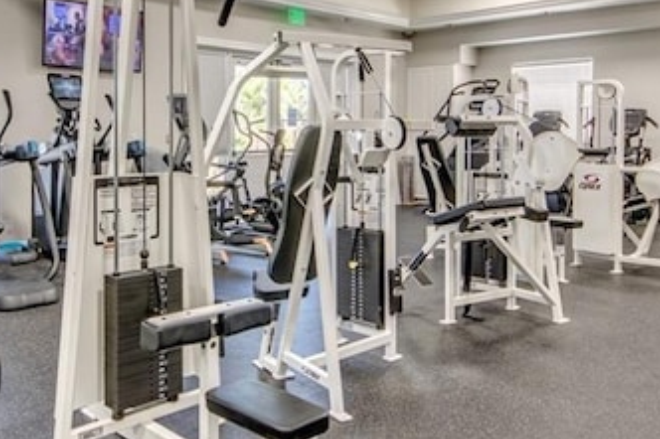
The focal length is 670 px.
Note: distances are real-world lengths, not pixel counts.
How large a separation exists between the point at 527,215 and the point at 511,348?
975 mm

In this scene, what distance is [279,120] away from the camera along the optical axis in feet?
32.0

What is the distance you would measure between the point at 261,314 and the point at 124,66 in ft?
3.45

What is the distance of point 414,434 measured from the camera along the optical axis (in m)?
2.90

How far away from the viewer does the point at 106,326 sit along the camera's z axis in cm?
241

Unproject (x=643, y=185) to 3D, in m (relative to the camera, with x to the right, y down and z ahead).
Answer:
(2.83, -0.34, 6.45)

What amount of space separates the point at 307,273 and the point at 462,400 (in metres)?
0.95

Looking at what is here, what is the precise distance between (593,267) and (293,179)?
453cm

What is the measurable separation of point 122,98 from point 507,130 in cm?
330

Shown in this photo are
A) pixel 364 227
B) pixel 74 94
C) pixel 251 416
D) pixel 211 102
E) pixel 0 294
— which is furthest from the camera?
pixel 211 102

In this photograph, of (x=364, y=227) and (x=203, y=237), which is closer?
(x=203, y=237)

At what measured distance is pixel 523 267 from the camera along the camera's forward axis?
4.55 m

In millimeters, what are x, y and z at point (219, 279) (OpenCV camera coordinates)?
(-915, 478, 5475)

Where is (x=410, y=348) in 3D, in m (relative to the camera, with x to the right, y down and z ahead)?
(0.44, 0.73, 4.00)

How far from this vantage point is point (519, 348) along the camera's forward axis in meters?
4.07

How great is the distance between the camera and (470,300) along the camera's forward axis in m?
4.54

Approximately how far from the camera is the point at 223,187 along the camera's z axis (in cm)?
653

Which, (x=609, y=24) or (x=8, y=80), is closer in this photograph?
(x=8, y=80)

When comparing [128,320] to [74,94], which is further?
[74,94]

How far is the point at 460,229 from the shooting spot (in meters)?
4.35

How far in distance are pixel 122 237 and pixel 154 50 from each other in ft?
18.0

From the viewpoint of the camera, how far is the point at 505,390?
135 inches

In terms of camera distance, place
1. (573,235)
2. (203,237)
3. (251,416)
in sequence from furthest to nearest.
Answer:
(573,235), (203,237), (251,416)
